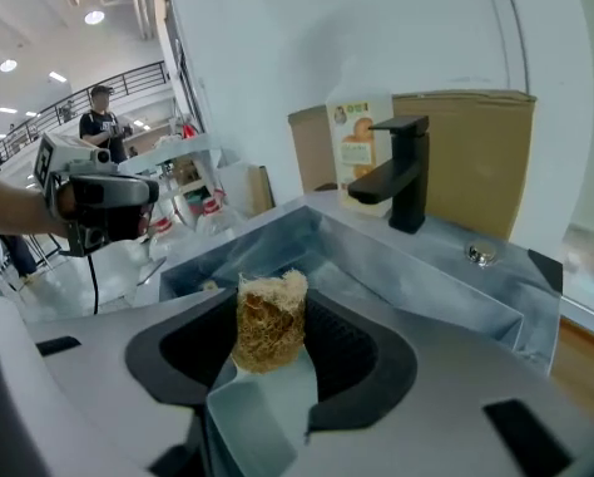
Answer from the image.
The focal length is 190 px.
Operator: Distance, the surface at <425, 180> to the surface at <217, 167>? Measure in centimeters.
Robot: 111.9 cm.
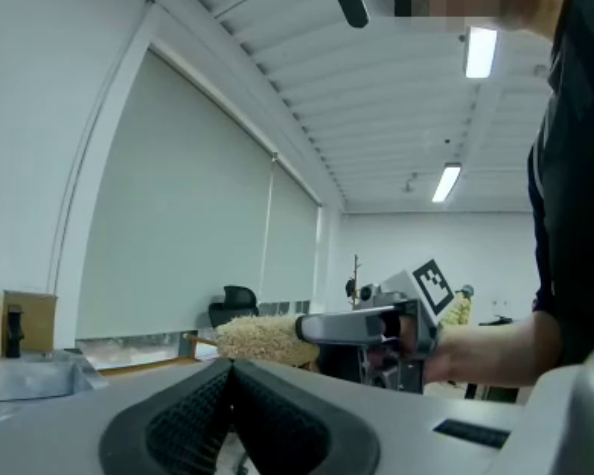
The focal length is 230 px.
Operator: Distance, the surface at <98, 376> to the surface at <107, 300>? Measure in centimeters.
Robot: 58.4 cm.
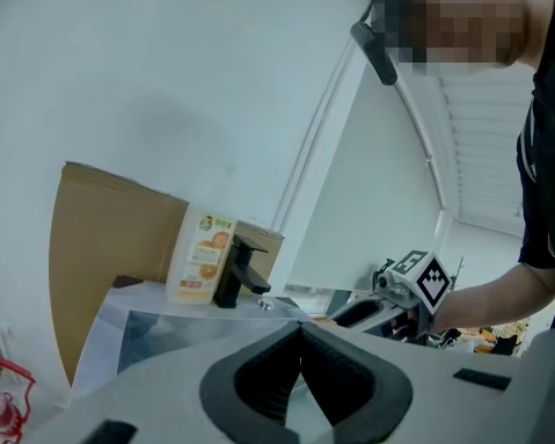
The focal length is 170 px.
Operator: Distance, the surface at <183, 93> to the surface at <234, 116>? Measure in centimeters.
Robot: 14.7 cm.
